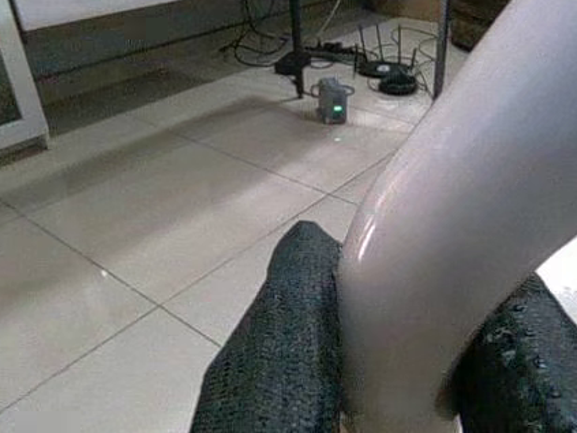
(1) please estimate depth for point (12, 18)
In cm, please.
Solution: roughly 139.7 cm
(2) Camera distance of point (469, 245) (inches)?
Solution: roughly 2.4 in
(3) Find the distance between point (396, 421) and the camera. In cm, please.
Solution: roughly 7.8 cm
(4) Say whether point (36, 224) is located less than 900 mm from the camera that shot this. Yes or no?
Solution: no
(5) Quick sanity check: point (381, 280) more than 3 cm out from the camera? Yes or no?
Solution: yes
